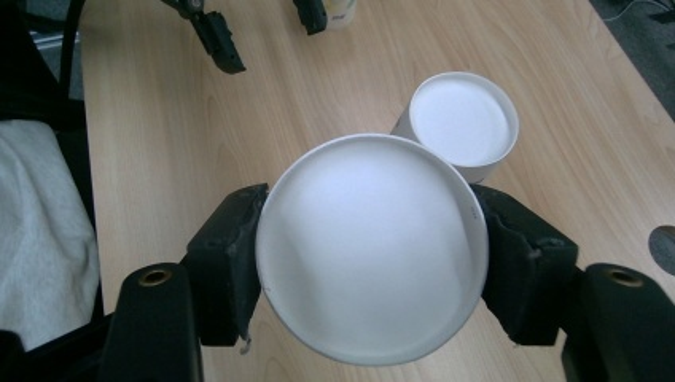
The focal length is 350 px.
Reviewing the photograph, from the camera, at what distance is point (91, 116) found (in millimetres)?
354

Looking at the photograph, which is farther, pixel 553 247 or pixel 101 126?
pixel 101 126

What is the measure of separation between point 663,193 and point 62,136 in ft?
2.181

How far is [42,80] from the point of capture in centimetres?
39.6

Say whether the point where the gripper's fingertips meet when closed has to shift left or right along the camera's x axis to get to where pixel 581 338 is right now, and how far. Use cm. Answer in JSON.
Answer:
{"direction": "right", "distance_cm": 3.7}

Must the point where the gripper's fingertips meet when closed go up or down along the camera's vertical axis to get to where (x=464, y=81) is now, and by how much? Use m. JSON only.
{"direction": "up", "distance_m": 0.063}

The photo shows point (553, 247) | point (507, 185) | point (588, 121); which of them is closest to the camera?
point (553, 247)

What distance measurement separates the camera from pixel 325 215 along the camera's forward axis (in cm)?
8.4

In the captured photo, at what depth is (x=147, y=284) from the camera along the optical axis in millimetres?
64

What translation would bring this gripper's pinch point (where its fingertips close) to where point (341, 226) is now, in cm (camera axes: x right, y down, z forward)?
(-0.8, 0.2, -2.9)

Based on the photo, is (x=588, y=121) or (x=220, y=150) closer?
(x=220, y=150)

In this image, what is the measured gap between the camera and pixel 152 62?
376 millimetres

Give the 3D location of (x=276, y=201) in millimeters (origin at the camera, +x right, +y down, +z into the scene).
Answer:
(-15, 3, 84)

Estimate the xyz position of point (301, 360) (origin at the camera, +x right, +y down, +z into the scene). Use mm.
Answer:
(-29, 141, 285)

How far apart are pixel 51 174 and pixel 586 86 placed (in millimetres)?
573

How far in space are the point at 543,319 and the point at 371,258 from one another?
0.038m

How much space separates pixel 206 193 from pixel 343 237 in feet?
0.909

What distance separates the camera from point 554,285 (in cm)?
6.9

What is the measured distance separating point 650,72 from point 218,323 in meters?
1.694

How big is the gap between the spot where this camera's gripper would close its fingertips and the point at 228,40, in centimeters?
17.4

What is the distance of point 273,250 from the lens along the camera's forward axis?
0.272 feet

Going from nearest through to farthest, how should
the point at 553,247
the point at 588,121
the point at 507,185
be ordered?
the point at 553,247 < the point at 507,185 < the point at 588,121

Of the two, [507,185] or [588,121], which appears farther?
[588,121]

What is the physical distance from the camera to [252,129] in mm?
354

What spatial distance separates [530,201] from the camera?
338 mm

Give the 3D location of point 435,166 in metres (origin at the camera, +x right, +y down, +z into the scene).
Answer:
(0.024, -0.006, 0.083)

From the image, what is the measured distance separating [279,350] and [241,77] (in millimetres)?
276
